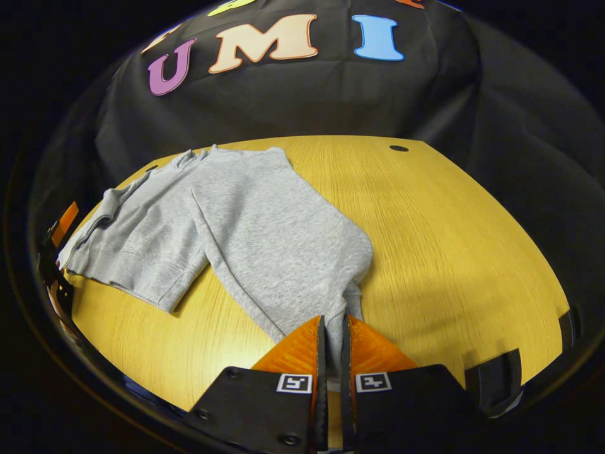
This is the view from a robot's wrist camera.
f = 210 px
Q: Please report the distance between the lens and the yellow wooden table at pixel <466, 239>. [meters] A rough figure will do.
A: 0.21 m.
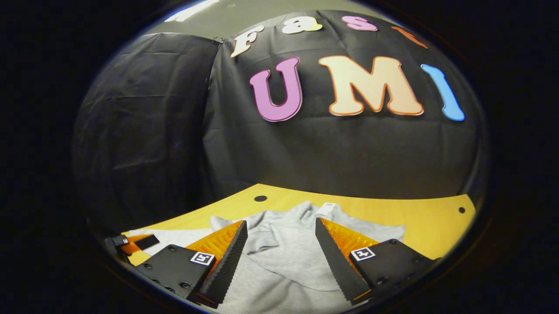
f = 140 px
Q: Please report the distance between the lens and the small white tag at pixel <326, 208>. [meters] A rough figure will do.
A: 0.43 m.
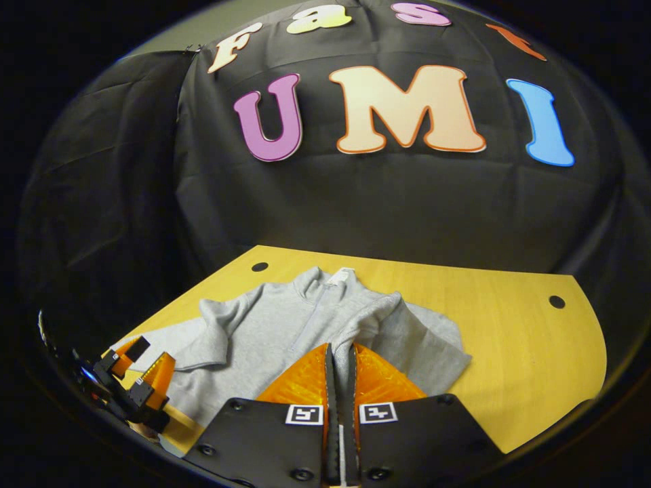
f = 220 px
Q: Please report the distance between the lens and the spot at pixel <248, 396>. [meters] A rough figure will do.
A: 0.24 m.
